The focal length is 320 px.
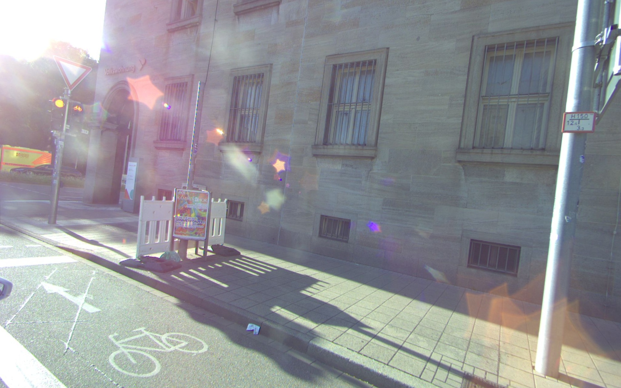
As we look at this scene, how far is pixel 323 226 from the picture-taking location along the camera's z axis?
807cm

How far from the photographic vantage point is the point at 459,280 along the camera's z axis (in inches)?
243

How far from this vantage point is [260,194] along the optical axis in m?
8.88

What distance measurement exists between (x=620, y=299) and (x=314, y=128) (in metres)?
6.57

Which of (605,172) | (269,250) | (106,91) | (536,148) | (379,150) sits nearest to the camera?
(605,172)

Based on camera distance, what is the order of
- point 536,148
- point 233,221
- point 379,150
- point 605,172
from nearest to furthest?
point 605,172, point 536,148, point 379,150, point 233,221

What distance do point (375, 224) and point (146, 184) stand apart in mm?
8865

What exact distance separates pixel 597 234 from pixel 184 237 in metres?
7.02

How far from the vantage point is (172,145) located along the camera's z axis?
10.9 metres

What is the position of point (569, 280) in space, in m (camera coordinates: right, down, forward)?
(2.53, 0.74, 3.13)

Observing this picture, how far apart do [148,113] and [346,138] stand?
27.2 ft

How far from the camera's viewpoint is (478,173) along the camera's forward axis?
20.1 ft

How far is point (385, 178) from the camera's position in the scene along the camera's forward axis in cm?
708

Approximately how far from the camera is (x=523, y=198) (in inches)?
226

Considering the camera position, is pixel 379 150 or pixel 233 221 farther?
pixel 233 221

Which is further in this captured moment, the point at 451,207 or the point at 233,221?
the point at 233,221

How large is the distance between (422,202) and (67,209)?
1211 cm

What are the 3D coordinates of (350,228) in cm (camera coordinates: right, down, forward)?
(90, 58, 743)

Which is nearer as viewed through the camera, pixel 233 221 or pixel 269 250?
pixel 269 250

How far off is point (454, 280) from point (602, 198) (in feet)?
8.79

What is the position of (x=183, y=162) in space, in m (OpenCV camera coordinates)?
(-4.30, -1.31, 10.70)

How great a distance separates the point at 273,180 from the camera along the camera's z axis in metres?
8.71

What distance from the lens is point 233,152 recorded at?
31.0 ft
